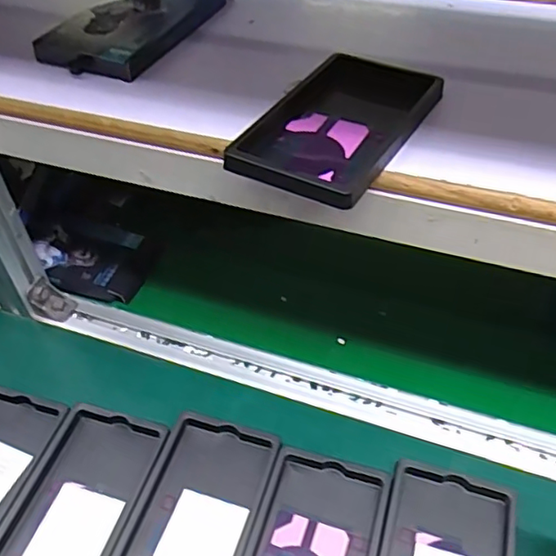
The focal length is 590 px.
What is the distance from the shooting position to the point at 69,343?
607 mm

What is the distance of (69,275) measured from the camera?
61.9 centimetres

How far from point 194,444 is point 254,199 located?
21.4 centimetres

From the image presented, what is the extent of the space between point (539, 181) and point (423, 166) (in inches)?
3.08

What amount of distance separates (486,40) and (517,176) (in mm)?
218

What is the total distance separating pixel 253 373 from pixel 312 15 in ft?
1.123

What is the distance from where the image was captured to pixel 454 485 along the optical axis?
1.521 feet

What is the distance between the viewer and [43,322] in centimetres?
59.7

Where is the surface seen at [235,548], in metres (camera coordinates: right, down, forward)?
(-0.032, 0.204, 0.436)

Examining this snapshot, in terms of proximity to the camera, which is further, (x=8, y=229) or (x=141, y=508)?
(x=8, y=229)

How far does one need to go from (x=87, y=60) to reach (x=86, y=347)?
0.918 feet

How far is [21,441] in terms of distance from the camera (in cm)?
49.6

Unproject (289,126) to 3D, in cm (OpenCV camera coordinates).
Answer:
(0.8, -10.7, 42.2)

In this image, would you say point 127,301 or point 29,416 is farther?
point 127,301

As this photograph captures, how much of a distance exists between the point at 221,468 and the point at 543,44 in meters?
0.474

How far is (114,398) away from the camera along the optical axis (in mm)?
583

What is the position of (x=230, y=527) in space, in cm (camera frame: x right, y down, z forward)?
(-3.7, 19.2, 44.5)

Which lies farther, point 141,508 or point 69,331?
point 69,331

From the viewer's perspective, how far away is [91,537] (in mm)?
447

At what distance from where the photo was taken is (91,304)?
614mm

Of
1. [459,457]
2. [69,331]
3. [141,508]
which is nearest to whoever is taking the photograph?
[141,508]

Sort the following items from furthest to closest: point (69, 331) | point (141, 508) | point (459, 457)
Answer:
point (69, 331)
point (459, 457)
point (141, 508)

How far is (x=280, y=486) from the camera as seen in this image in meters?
0.467
